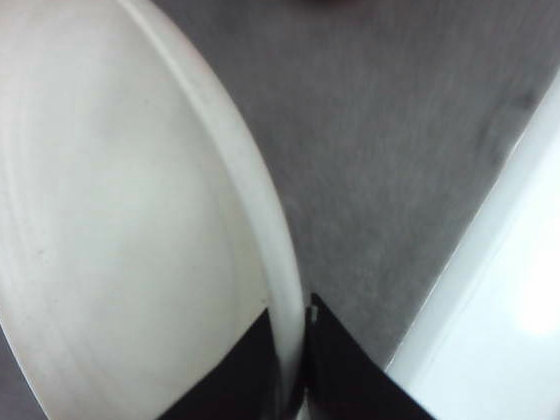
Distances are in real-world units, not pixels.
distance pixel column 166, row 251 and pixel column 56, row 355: Straight line: 10.1 cm.
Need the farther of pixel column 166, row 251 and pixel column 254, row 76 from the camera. The more distant is pixel column 254, row 76.
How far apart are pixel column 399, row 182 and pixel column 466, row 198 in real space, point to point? That's roughly 3.8 cm.
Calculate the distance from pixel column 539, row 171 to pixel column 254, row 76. Looks like 17.3 cm.
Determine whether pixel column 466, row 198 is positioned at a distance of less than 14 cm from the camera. No
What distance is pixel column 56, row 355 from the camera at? 22.1 cm from the camera.
